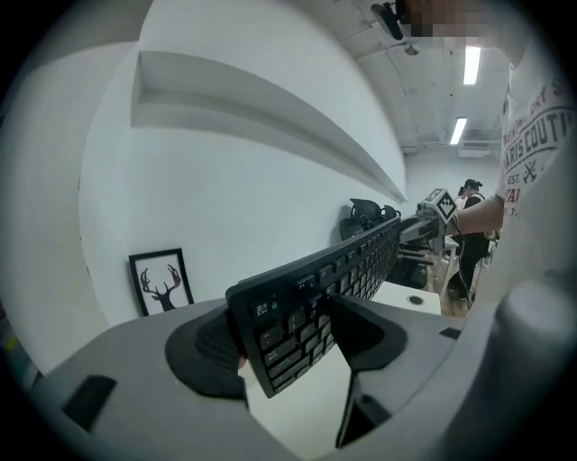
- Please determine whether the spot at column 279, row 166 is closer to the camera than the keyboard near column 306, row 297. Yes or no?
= no
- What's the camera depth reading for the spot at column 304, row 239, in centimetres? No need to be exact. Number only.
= 68
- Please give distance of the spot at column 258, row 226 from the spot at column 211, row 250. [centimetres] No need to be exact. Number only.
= 19
